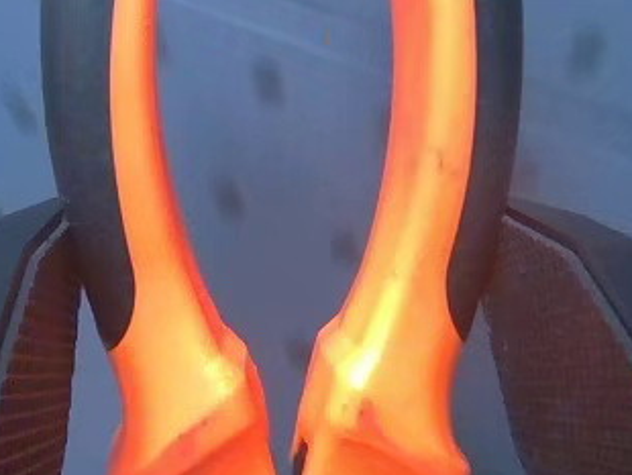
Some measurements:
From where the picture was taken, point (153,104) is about 7.9 cm away.
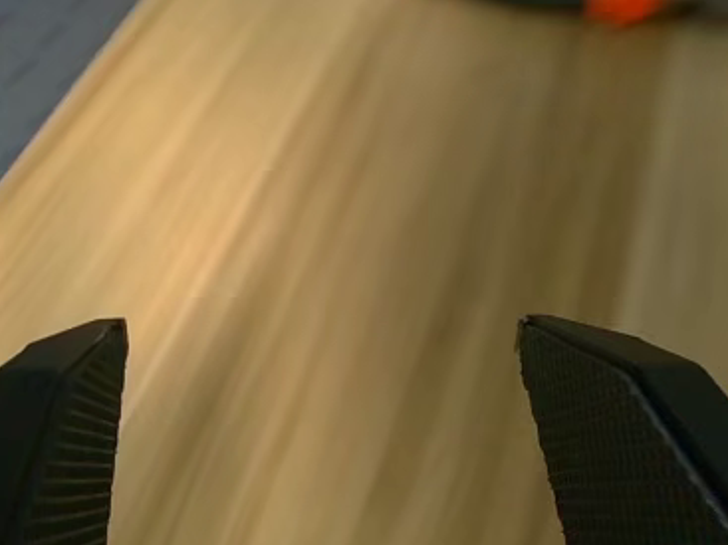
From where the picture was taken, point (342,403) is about 25.1 cm away.
